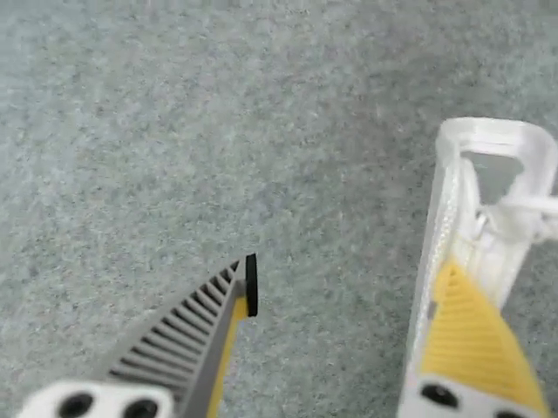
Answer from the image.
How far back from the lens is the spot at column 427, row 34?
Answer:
about 11.6in
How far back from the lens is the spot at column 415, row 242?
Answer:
about 11.0in
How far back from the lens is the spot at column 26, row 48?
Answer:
about 11.1in
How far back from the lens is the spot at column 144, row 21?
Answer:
about 11.3in
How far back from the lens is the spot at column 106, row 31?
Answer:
about 11.2in
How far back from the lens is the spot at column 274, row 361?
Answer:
about 10.5in
